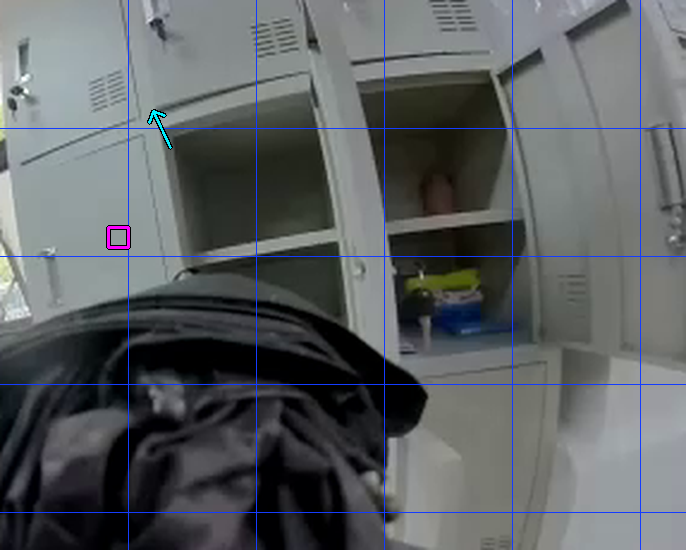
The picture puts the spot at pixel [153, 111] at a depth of 504 millimeters.
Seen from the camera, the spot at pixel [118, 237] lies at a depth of 503 millimeters.
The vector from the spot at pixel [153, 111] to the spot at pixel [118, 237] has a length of 212 millimeters.
